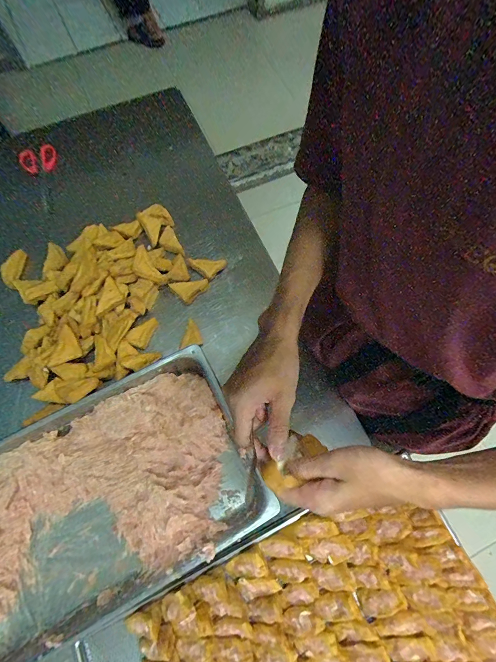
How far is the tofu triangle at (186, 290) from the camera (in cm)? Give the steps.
Endpoints: (169, 288), (209, 283)
True span ≈ 8.7 cm
Apparent span = sqrt((209 - 169)^2 + (288 - 283)^2) = 40 px
Focal length ≈ 310 px
Distance = focal length * true span / apparent span = 310 * 8.7 / 40 = 67.4 cm
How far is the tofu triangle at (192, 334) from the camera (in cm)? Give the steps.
Endpoints: (190, 319), (190, 346)
True span ≈ 5.5 cm
Apparent span = 346 - 319 = 27 px
Distance = focal length * true span / apparent span = 310 * 5.5 / 27 = 63.1 cm
